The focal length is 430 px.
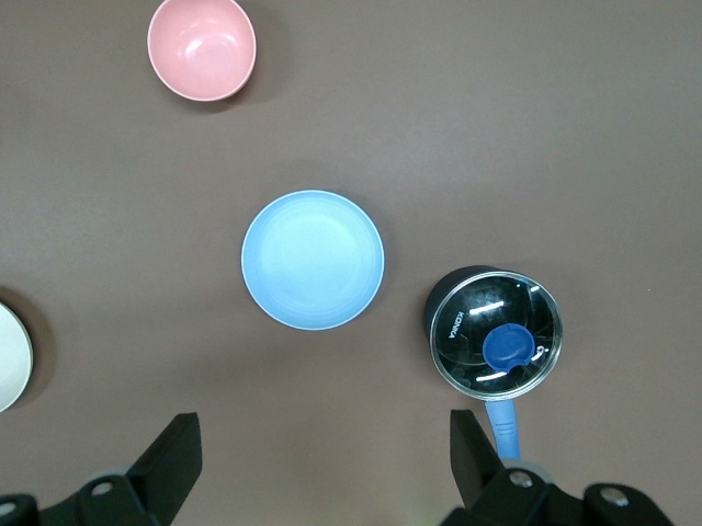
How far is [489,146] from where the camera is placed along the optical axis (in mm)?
598

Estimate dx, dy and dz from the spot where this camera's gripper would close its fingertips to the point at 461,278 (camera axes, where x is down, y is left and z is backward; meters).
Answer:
(-0.042, -0.144, -0.365)

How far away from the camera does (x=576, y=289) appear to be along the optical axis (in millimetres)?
625

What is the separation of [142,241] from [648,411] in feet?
2.64

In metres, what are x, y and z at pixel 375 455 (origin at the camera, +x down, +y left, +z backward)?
(0.293, -0.034, -0.649)

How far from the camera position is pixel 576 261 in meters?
0.62

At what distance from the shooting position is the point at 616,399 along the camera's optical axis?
64.4 centimetres

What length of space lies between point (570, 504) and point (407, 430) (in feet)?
1.90

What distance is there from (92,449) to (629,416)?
0.83 meters

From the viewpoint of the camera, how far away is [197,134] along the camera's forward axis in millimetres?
599

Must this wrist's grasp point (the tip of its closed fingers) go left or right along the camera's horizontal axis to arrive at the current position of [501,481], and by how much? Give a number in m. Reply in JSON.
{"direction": "right", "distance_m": 0.048}

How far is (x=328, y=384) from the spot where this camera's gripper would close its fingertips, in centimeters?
49.2

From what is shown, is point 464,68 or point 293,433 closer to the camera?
point 464,68

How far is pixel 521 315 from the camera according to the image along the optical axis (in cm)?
51.2

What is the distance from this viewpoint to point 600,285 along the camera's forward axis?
623mm

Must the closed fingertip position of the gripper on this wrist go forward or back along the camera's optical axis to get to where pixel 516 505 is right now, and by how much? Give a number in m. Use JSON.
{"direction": "back", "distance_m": 0.070}

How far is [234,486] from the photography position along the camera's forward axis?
656 mm

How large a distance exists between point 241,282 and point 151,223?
15.5 cm

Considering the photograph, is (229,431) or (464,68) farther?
(229,431)

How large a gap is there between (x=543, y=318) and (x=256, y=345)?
0.40 metres

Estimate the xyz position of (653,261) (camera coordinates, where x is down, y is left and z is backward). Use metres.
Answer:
(-0.005, -0.440, -0.617)

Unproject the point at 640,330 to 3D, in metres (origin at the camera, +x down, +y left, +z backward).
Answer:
(0.099, -0.430, -0.631)

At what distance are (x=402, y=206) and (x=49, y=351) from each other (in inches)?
22.40

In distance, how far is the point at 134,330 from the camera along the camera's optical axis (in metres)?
0.63
